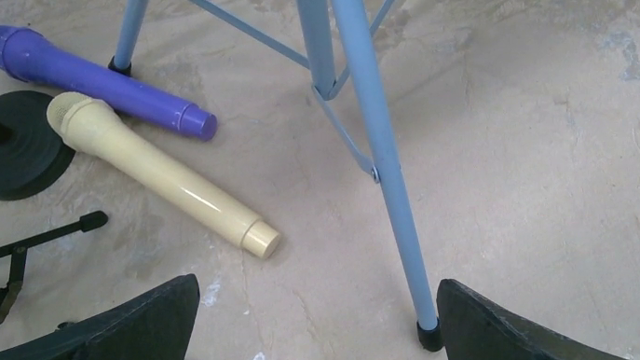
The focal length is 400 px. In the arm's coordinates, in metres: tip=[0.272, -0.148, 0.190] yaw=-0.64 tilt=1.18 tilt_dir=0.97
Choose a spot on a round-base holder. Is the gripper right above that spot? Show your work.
Round-base holder: at (9, 169)
Where the gripper would land: (346, 324)
Gap right in the picture ≈ -0.303 m
Gap up in the picture ≈ 0.132 m
Picture right, in the arm's axes = (cos(yaw), sin(yaw)) = (cos(-0.64), sin(-0.64)) = (0.802, -0.597)
Picture up, in the arm's axes = (-sin(yaw), cos(yaw)) = (0.597, 0.802)
Move = gap right × picture right + gap up × picture up = -0.303 × (0.802, -0.597) + 0.132 × (0.597, 0.802) = (-0.164, 0.287) m
New position = tip + move = (0.272, -0.148) + (-0.164, 0.287) = (0.108, 0.139) m
Length of the move = √((-0.164)² + 0.287²) = 0.331 m
Lined up (within 0.02 m)? 0.331 ≥ 0.02, so no
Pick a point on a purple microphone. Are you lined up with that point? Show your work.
Purple microphone: at (17, 48)
Where the gripper would land: (346, 324)
Gap right in the picture ≈ -0.300 m
Gap up in the picture ≈ 0.239 m
Picture right, in the arm's axes = (cos(yaw), sin(yaw)) = (cos(-0.64), sin(-0.64)) = (0.802, -0.597)
Picture up, in the arm's axes = (-sin(yaw), cos(yaw)) = (0.597, 0.802)
Move = gap right × picture right + gap up × picture up = -0.300 × (0.802, -0.597) + 0.239 × (0.597, 0.802) = (-0.098, 0.371) m
New position = tip + move = (0.272, -0.148) + (-0.098, 0.371) = (0.174, 0.223) m
Length of the move = √((-0.098)² + 0.371²) = 0.384 m
Lined up (within 0.02 m)? 0.384 ≥ 0.02, so no
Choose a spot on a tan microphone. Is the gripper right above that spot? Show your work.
Tan microphone: at (83, 118)
Where the gripper would land: (346, 324)
Gap right in the picture ≈ -0.222 m
Gap up in the picture ≈ 0.164 m
Picture right, in the arm's axes = (cos(yaw), sin(yaw)) = (cos(-0.64), sin(-0.64)) = (0.802, -0.597)
Picture up, in the arm's axes = (-sin(yaw), cos(yaw)) = (0.597, 0.802)
Move = gap right × picture right + gap up × picture up = -0.222 × (0.802, -0.597) + 0.164 × (0.597, 0.802) = (-0.080, 0.264) m
New position = tip + move = (0.272, -0.148) + (-0.080, 0.264) = (0.192, 0.116) m
Length of the move = √((-0.080)² + 0.264²) = 0.276 m
Lined up (within 0.02 m)? 0.276 ≥ 0.02, so no
